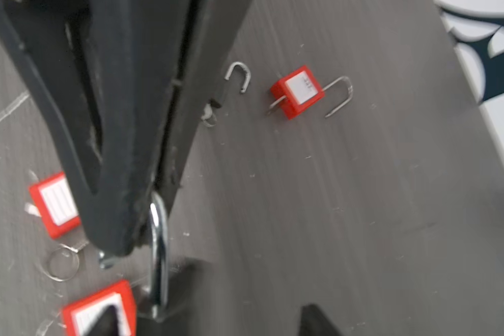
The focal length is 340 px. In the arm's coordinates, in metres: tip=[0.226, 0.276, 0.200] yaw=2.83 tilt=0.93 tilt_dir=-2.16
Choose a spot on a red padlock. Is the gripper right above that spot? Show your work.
Red padlock: pixel (298, 91)
Where the gripper would land: (204, 319)
Gap right in the picture ≈ 0.158 m
Gap up in the picture ≈ 0.180 m
Picture right, in the arm's axes = (cos(yaw), sin(yaw)) = (cos(2.83), sin(2.83)) = (-0.952, 0.307)
Picture up, in the arm's axes = (-sin(yaw), cos(yaw)) = (-0.307, -0.952)
Move = gap right * picture right + gap up * picture up = 0.158 * (-0.952, 0.307) + 0.180 * (-0.307, -0.952) = (-0.206, -0.123) m
Target = tip + move = (0.226, 0.276) + (-0.206, -0.123) = (0.020, 0.153) m
Distance to move = sqrt((-0.206)^2 + (-0.123)^2) = 0.240 m
Lined up (within 0.02 m)? 0.240 >= 0.02, so no
